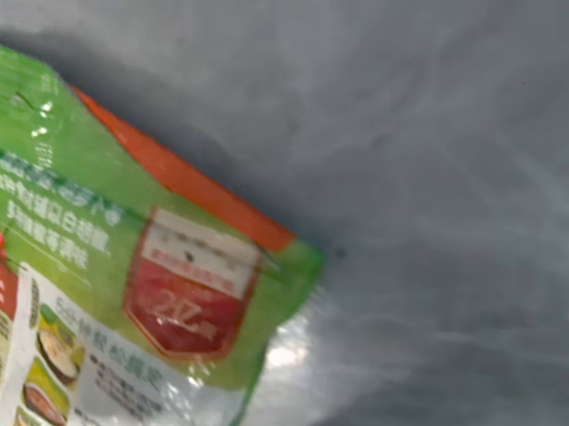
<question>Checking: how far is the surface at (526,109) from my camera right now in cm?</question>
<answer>7.5</answer>
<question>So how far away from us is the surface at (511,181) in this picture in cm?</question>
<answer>7.8</answer>
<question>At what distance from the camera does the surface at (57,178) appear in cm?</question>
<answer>8.5</answer>
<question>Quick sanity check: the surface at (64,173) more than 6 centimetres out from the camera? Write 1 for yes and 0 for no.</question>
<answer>1</answer>
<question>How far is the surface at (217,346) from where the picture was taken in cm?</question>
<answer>8.6</answer>
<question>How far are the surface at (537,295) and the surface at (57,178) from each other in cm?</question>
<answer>8.7</answer>
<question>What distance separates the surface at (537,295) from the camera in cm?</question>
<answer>8.2</answer>
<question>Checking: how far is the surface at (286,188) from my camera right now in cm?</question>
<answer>8.4</answer>
